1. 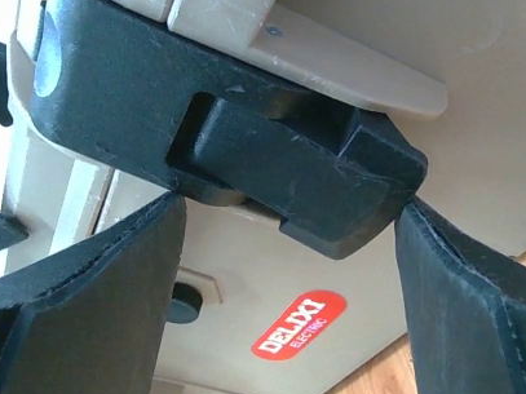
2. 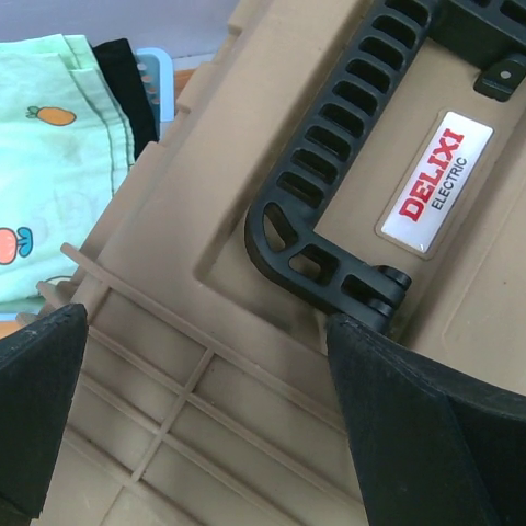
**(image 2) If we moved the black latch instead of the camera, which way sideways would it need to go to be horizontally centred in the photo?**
left

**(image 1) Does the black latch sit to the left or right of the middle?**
left

